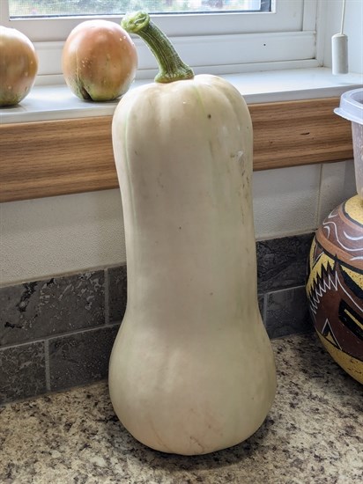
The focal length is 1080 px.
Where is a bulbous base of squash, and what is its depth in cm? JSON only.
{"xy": [192, 387], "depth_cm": 97.2}
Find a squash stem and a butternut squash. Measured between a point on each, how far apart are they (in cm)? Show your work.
Squash stem: pixel (158, 47), depth ~ 95.5 cm
Butternut squash: pixel (187, 262), depth ~ 95.2 cm
Offset in the image plane ~ 19.2 cm
Depth offset = 95.5 - 95.2 = 0.3 cm
Straight-line distance = sqrt(offset in the image plane**2 + depth offset**2) = sqrt(19.2**2 + 0.3**2) = 19.2 cm
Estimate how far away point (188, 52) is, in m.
1.172
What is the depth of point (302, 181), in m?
1.151
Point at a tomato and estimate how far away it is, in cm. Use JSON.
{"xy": [99, 61], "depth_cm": 99.8}
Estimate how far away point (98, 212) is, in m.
1.057
